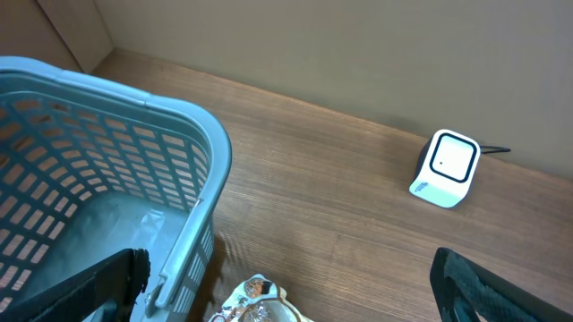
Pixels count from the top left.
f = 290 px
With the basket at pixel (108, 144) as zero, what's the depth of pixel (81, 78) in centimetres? -7.2 cm.
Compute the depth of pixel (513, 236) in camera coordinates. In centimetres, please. 54.8 cm.
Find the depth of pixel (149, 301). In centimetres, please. 19.6 cm.
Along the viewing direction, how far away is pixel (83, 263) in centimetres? 44.2 cm.
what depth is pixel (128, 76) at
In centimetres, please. 68.2 cm.
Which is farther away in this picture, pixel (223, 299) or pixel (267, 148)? Pixel (267, 148).
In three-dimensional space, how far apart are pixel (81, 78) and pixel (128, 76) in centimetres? 43.3 cm.
